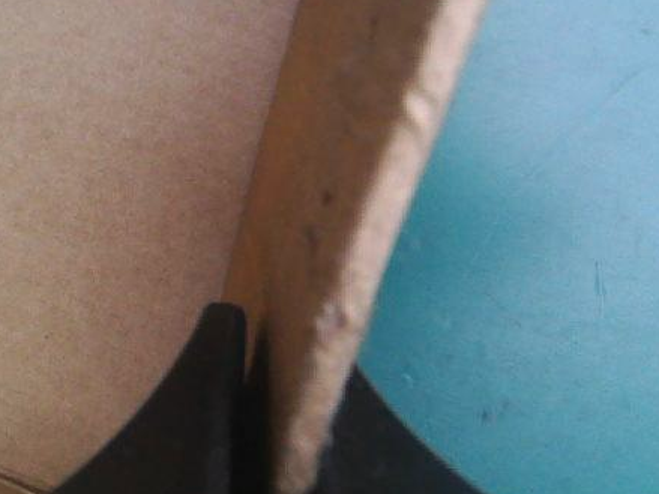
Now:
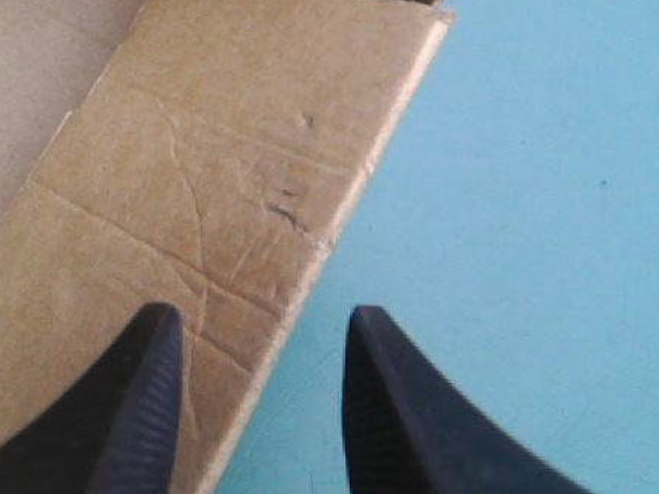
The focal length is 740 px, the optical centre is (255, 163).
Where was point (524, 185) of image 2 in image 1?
out of view
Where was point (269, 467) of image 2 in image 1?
[521, 253]
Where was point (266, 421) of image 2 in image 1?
[514, 183]
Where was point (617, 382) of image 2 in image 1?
out of view
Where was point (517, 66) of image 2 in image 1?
out of view
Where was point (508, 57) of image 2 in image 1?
out of view
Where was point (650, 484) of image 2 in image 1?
out of view
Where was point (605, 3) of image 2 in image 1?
out of view
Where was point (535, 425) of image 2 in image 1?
out of view
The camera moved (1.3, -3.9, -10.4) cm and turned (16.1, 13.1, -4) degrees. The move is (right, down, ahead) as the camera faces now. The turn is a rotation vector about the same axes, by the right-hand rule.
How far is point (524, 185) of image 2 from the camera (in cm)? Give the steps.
Match in image 1: out of view, so can't triangulate
Estimated depth ~ 28.3 cm
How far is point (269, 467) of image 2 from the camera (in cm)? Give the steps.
Match in image 1: (521, 253)
Lens distortion: small
Without the rotation = (521, 253) rotated by (-16.1, -13.1, 4) degrees = (340, 480)
Disparity in x = 340 - 269 = 71 px
Pixels from centre = 340 - 255 = 85 px
Depth = (focal length * move right - pixels from centre * move ahead) / disparity = (740 * 1.3 - 85 * (-10.4)) / 71 = (962 - (-884)) / 71 = 1846 / 71 = 26.0 cm
